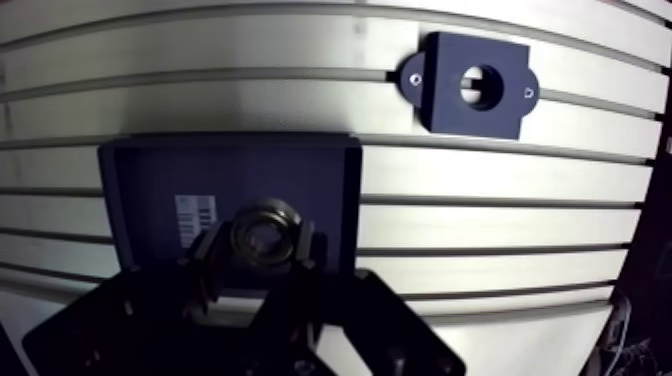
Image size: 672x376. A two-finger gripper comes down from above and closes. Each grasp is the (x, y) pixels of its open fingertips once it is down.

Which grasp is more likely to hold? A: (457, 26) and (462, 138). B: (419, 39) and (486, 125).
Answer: A

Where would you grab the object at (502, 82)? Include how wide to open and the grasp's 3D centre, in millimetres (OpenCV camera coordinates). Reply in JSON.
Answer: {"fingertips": [[455, 139], [463, 26]], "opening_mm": 90, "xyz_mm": [98, -88, 273]}

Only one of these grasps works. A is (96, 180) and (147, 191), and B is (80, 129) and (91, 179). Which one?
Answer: A

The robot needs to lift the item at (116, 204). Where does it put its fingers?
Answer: [[222, 122], [223, 155]]

